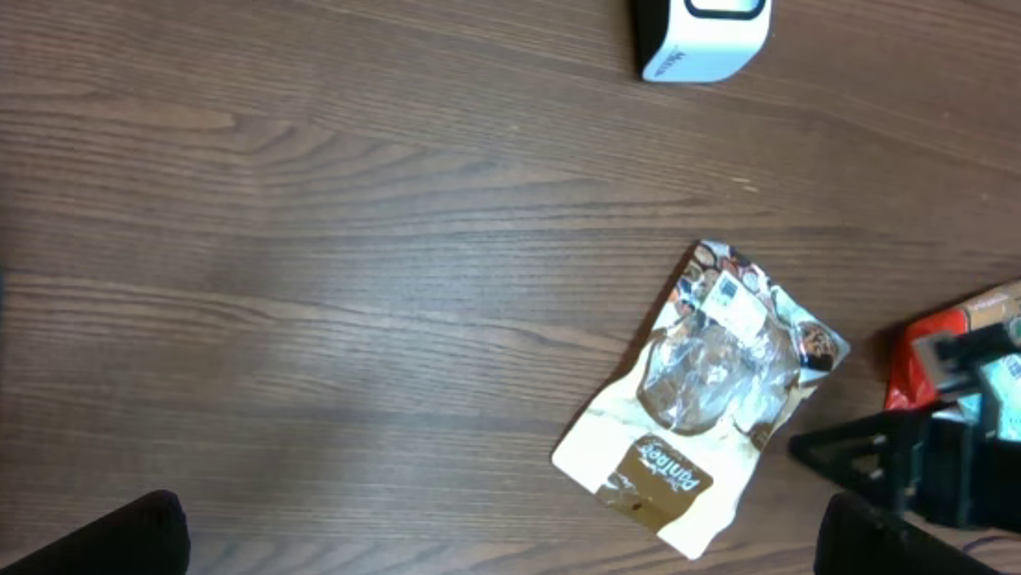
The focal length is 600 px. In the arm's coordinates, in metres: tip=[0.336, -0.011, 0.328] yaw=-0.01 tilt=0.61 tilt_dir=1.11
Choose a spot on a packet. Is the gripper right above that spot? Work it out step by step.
Packet: at (660, 449)
Where the gripper would land: (348, 397)
Error right in the image: about 0.244 m
Error up in the image: about -0.044 m
Image right, in the arm's axes = (cos(yaw), sin(yaw)) = (cos(-0.01), sin(-0.01)) = (1.000, -0.010)
Image up, in the arm's axes = (-sin(yaw), cos(yaw)) = (0.010, 1.000)
Move = error right * image right + error up * image up = 0.244 * (1.000, -0.010) + (-0.044) * (0.010, 1.000) = (0.244, -0.046) m
Goal = tip + move = (0.336, -0.011) + (0.244, -0.046) = (0.580, -0.057) m
Length of the move = sqrt(0.244^2 + (-0.046)^2) = 0.248 m
Lined up (within 0.02 m)? 0.248 >= 0.02, so no
